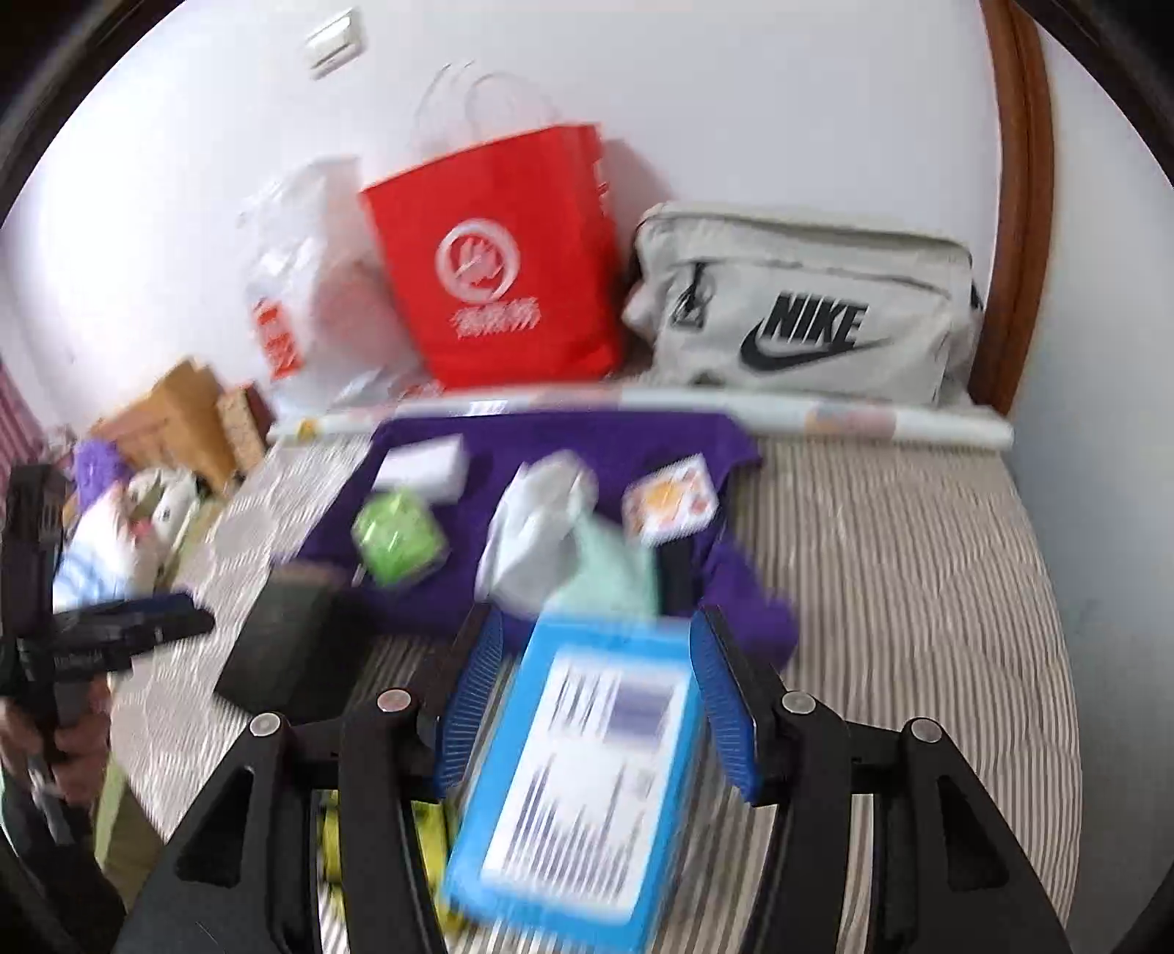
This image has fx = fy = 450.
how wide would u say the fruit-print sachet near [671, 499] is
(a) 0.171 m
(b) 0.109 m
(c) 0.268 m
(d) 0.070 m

(d)

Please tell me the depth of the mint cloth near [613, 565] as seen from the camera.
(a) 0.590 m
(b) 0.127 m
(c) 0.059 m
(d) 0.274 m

(d)

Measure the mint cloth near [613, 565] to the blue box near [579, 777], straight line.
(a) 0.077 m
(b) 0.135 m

(b)

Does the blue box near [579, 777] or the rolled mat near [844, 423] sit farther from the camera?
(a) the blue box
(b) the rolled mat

(b)

